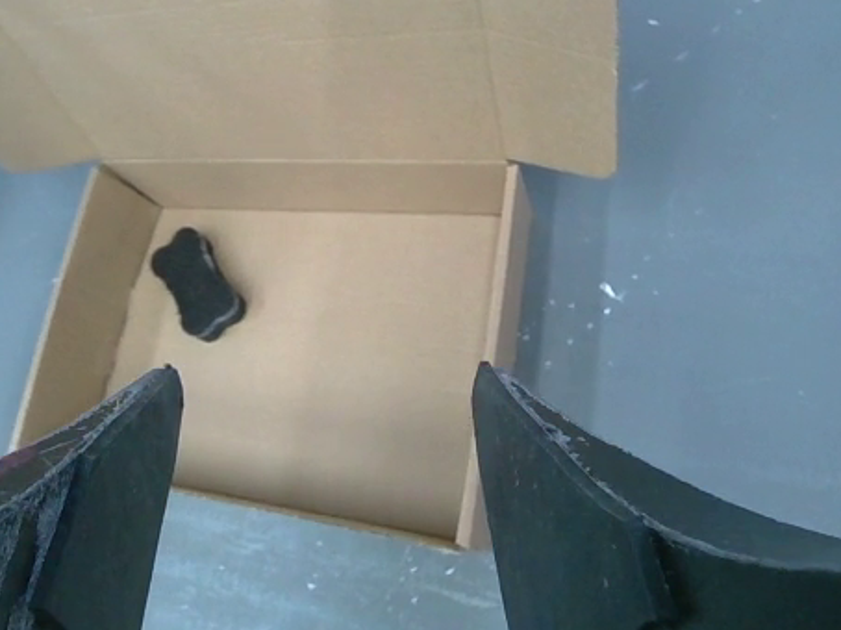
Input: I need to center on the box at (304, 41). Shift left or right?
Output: Left for the box.
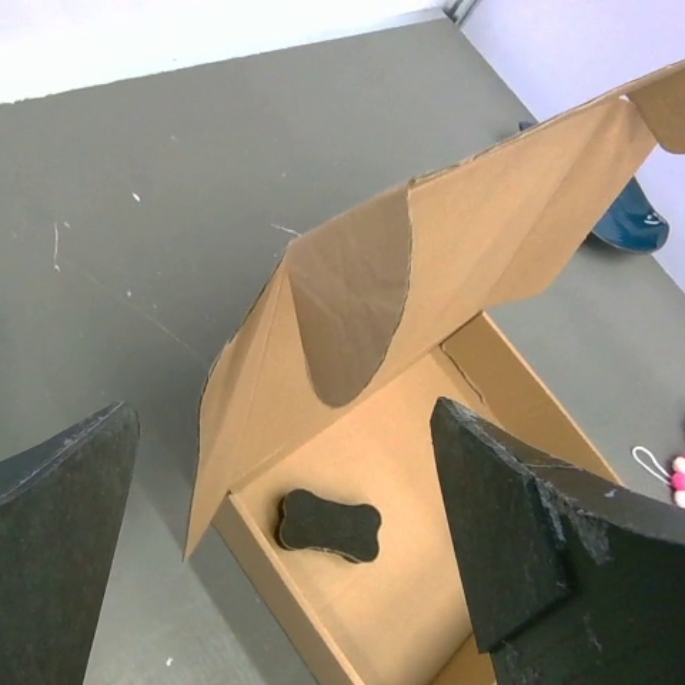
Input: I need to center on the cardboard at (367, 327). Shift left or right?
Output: Right for the cardboard.
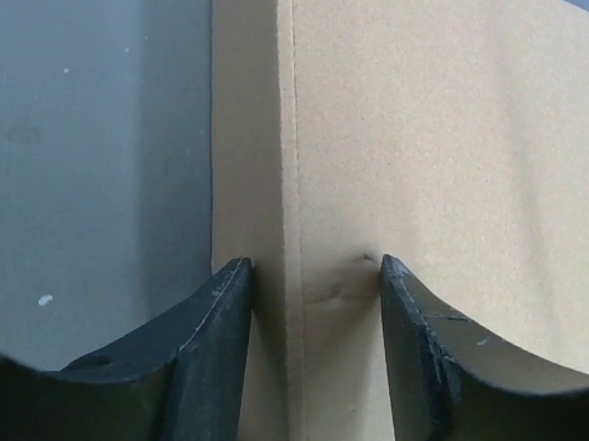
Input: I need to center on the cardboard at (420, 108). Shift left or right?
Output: Right for the cardboard at (420, 108).
